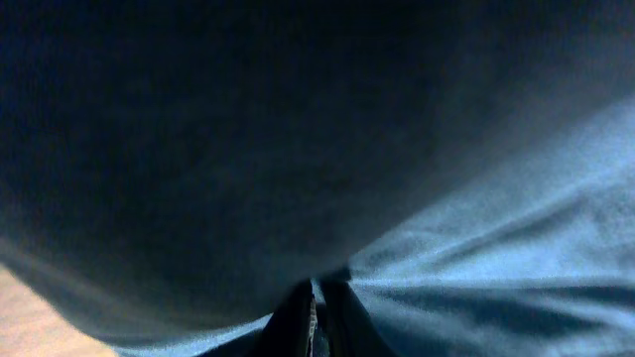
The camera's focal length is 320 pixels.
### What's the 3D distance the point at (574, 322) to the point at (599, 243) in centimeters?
About 5.7 cm.

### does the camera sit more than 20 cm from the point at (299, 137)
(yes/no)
No.

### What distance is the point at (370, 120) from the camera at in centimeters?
About 9.9 cm.

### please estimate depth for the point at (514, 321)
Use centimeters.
About 17.5 cm.

